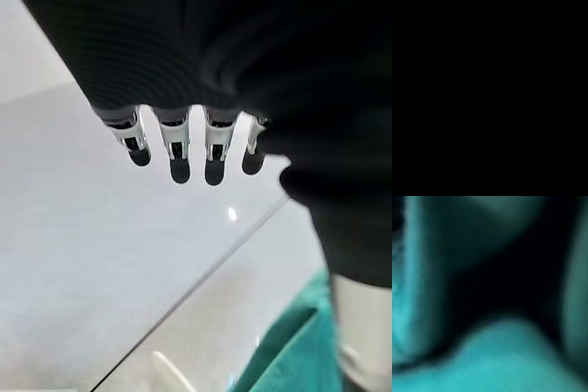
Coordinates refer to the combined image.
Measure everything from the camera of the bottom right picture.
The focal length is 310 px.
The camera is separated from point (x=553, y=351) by 4.4 cm.
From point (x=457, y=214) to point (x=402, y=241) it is 2.2 cm.
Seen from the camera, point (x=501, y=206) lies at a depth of 4.7 cm.
